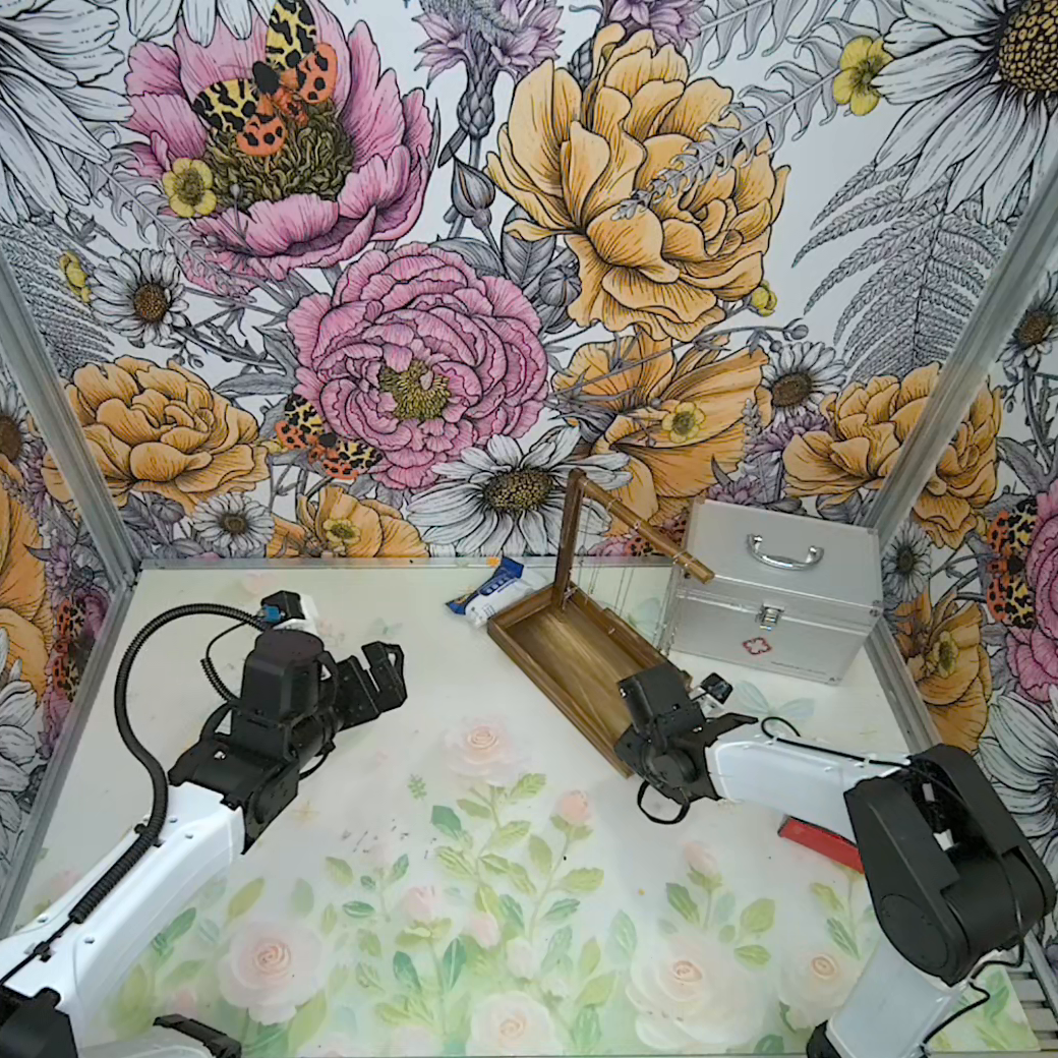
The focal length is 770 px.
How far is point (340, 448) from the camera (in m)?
1.11
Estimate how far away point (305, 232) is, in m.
0.89
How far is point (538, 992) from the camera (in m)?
0.83
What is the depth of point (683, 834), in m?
0.94
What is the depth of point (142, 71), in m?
0.77
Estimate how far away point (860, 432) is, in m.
1.11
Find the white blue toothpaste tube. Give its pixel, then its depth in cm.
(495, 591), 115.8 cm
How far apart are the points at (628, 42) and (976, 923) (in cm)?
82.4
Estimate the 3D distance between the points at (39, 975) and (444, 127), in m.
0.85
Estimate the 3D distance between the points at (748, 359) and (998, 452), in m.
0.33
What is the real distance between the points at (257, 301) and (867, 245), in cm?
72.7
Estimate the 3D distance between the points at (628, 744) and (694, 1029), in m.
0.30
